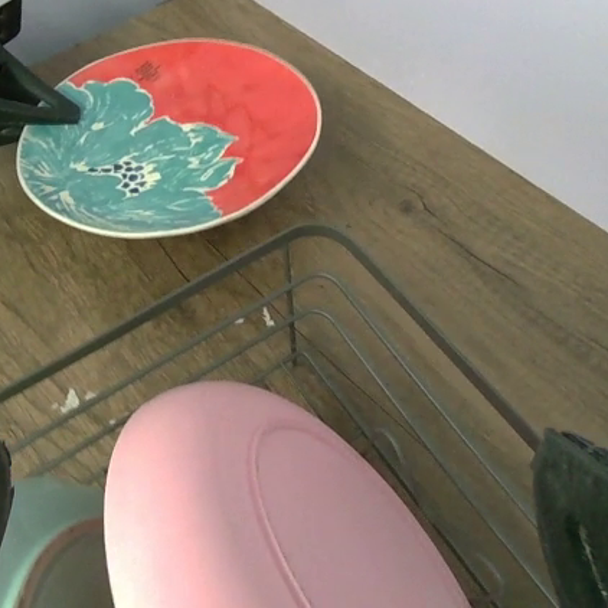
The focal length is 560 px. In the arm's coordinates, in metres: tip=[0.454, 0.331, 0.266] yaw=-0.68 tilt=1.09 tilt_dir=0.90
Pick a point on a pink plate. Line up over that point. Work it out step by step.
Pink plate: at (265, 507)
Spot straight below the gripper: (280, 556)
Error right in the image ≈ -0.005 m
Error up in the image ≈ 0.015 m
Image right, in the arm's axes = (cos(yaw), sin(yaw)) = (cos(-0.68), sin(-0.68)) = (0.778, -0.629)
Image up, in the arm's axes = (-sin(yaw), cos(yaw)) = (0.629, 0.778)
Move = error right · image right + error up · image up = -0.005 · (0.778, -0.629) + 0.015 · (0.629, 0.778) = (0.006, 0.015) m
Target = tip + move = (0.454, 0.331) + (0.006, 0.015) = (0.460, 0.346) m
Distance to move = √(0.006² + 0.015²) = 0.016 m
Lined up before moving (within 0.02 m)? 0.016 < 0.02, so yes
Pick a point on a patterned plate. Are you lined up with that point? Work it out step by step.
Patterned plate: at (172, 133)
Spot straight below the gripper: (280, 556)
Error right in the image ≈ -0.079 m
Error up in the image ≈ 0.301 m
Image right, in the arm's axes = (cos(yaw), sin(yaw)) = (cos(-0.68), sin(-0.68)) = (0.778, -0.629)
Image up, in the arm's axes = (-sin(yaw), cos(yaw)) = (0.629, 0.778)
Move = error right · image right + error up · image up = -0.079 · (0.778, -0.629) + 0.301 · (0.629, 0.778) = (0.128, 0.284) m
Target = tip + move = (0.454, 0.331) + (0.128, 0.284) = (0.582, 0.615) m
Distance to move = √(0.128² + 0.284²) = 0.312 m
Lined up (within 0.02 m)? 0.312 ≥ 0.02, so no
